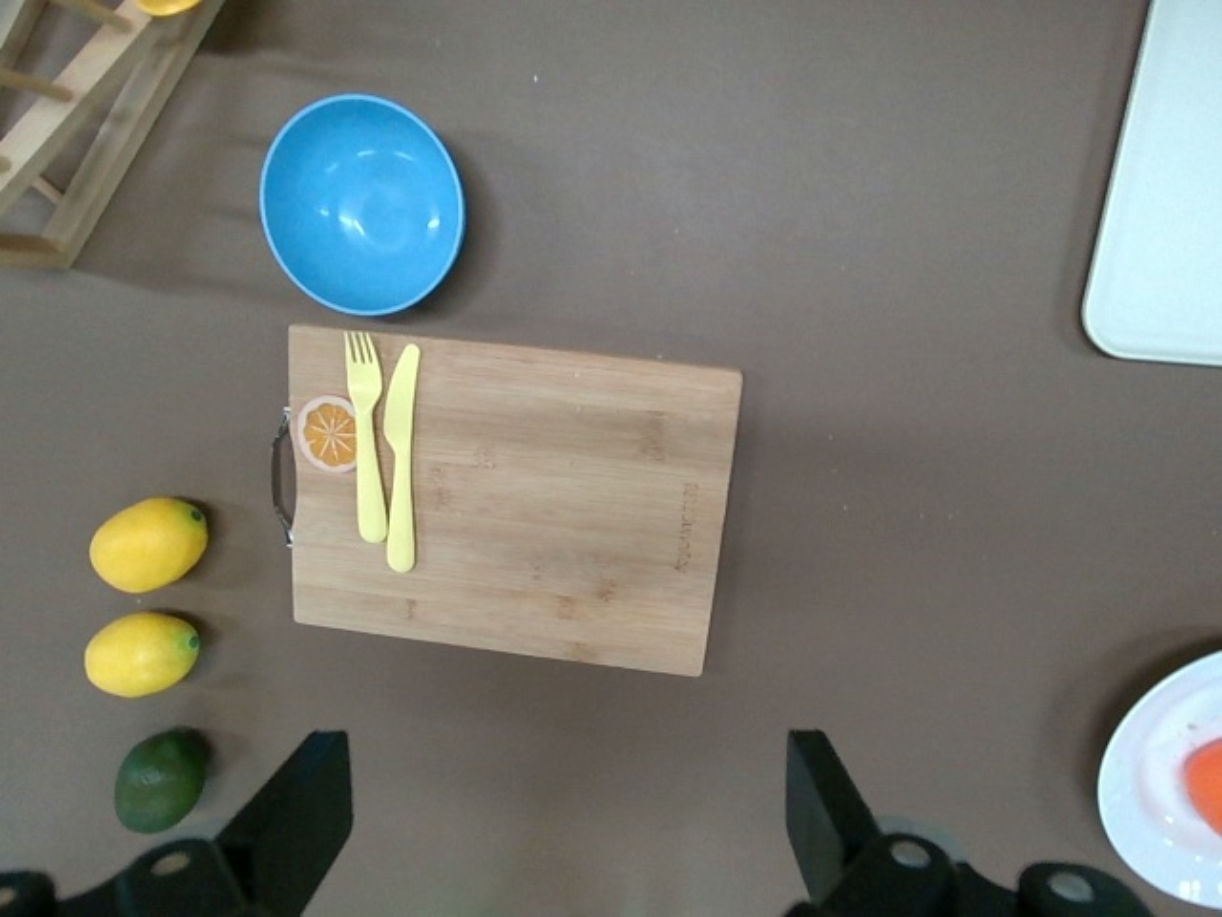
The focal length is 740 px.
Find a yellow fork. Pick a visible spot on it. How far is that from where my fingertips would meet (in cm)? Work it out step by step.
Where the fingertips would meet: at (570, 746), depth ≈ 16.4 cm
Yellow fork: at (365, 434), depth ≈ 54.0 cm
Forward = object depth − fingertip depth = 54.0 − 16.4 = 37.6 cm
Right of the fingertips ≈ -17.3 cm
Down from the fingertips ≈ -8.6 cm
Distance = √(forward² + right² + down²) = √(37.6² + (-17.3)² + (-8.6)²) = 42.3 cm
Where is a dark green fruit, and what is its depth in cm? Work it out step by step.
Location: (159, 782)
Edges: (122, 766), (201, 793)
Apparent size = √((201 − 122)² + (793 − 766)²) = 83 px
Physical size ≈ 6.4 cm
Depth = focal length × physical size / apparent size = 740 × 6.4 / 83 = 57.1 cm
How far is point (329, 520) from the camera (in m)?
0.566
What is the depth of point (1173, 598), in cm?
53.7
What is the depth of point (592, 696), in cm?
59.4
